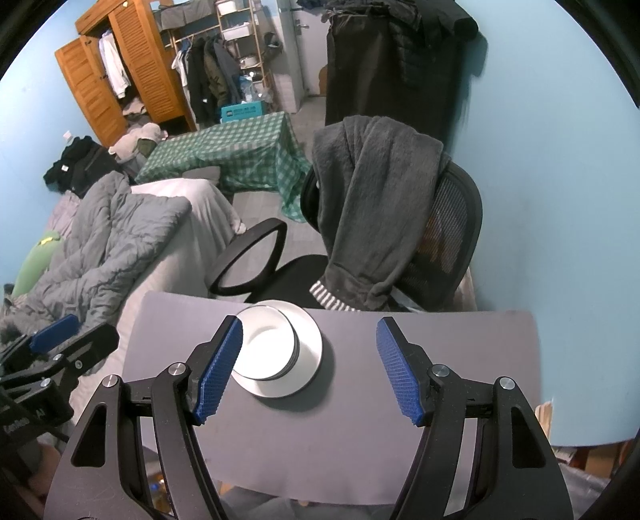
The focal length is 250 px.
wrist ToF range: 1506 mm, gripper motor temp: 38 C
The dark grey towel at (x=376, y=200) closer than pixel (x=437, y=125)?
Yes.
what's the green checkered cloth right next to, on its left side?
the bed
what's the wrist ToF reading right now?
The wrist ToF reads 1506 mm.
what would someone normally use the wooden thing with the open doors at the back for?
It's a wardrobe, used for storing clothes.
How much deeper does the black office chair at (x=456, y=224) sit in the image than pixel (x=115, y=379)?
330 mm.
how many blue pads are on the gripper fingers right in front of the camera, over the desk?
There are two blue pads.
